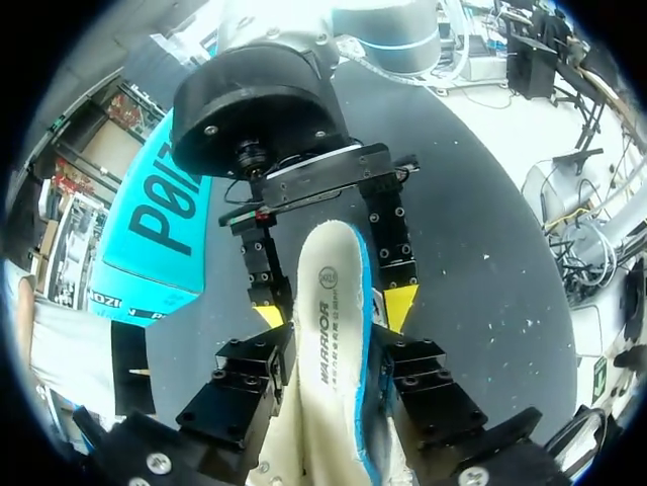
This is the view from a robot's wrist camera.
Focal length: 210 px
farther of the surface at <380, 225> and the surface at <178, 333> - the surface at <178, 333>
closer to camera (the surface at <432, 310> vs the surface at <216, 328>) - the surface at <432, 310>
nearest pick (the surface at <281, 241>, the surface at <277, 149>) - the surface at <277, 149>
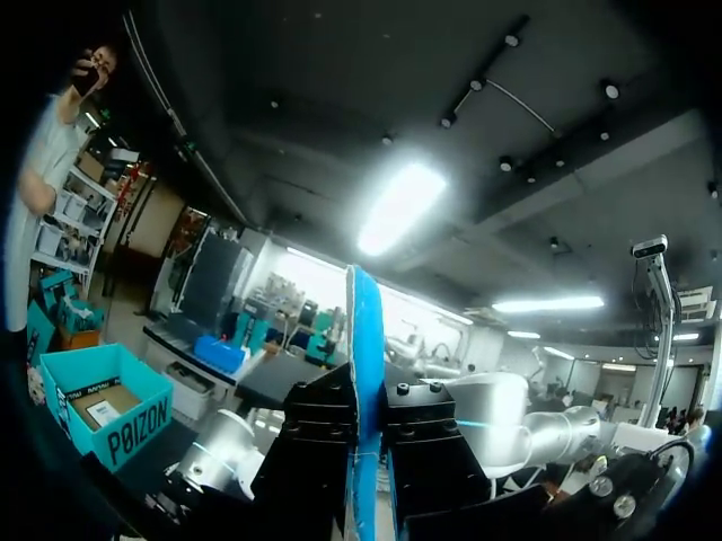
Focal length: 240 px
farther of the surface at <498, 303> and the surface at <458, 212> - the surface at <498, 303>
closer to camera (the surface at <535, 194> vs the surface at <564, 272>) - the surface at <535, 194>
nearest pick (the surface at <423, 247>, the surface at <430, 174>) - the surface at <430, 174>
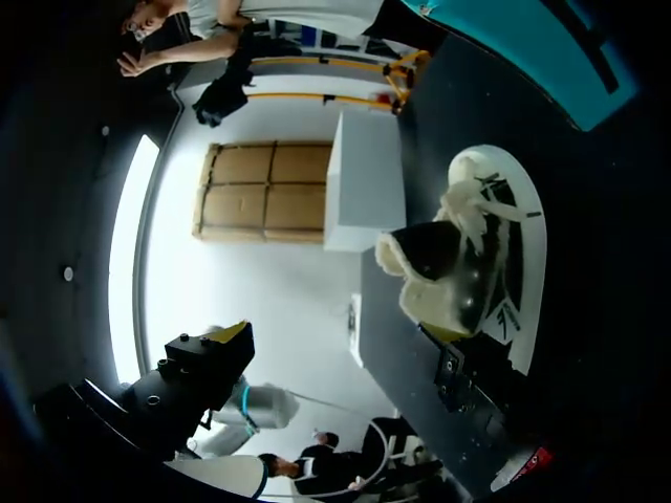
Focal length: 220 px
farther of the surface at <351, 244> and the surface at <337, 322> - the surface at <337, 322>
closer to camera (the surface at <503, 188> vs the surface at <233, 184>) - the surface at <503, 188>
